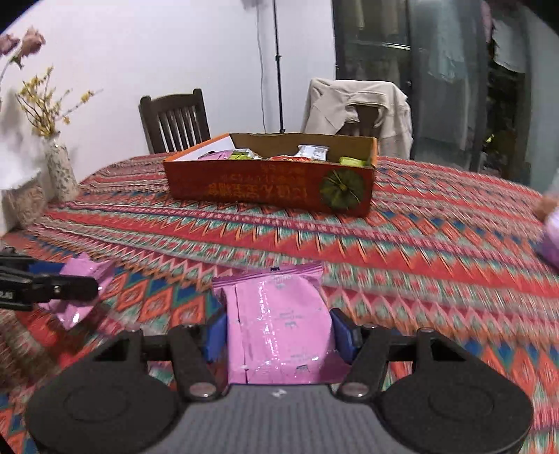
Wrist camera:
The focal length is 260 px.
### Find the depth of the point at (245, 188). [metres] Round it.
0.35

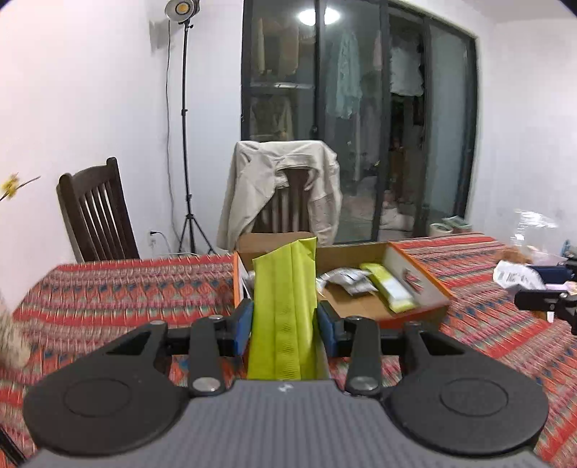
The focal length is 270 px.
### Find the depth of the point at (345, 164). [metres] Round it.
2.39

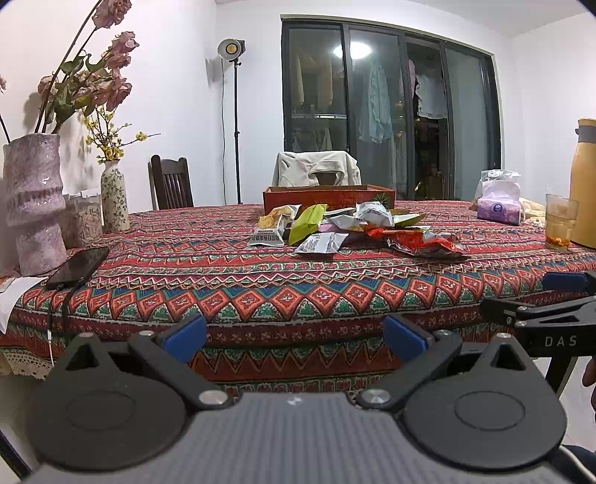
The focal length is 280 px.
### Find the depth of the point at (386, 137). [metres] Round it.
2.64

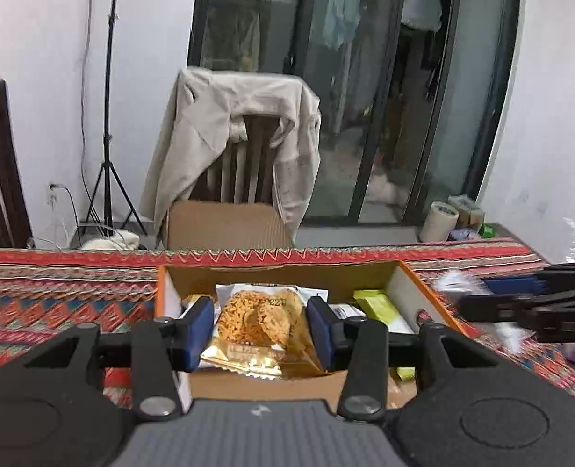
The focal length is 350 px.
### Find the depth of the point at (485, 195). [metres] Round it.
2.52

